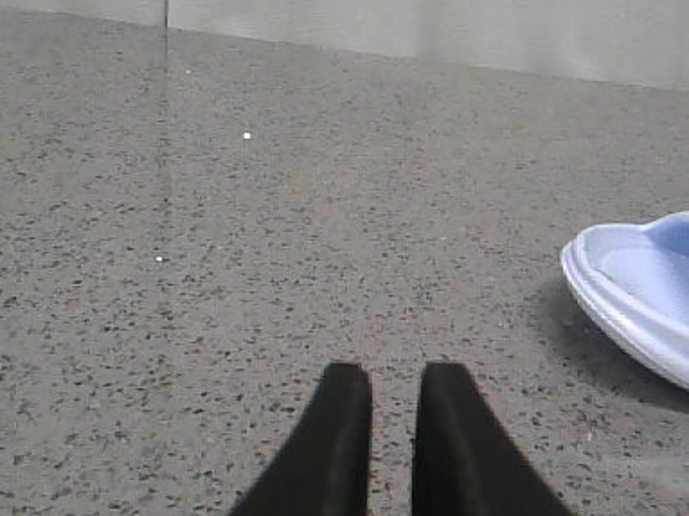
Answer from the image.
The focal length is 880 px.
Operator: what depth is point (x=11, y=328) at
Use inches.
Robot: That's 11.3 in.
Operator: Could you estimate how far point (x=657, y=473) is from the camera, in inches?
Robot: Depth: 10.0 in.
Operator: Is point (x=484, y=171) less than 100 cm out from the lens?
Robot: Yes.
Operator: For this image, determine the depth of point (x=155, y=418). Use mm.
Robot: It's roughly 256 mm from the lens.
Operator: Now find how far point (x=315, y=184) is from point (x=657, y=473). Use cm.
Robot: About 20.8 cm.
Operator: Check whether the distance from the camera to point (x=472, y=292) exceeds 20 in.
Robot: No.
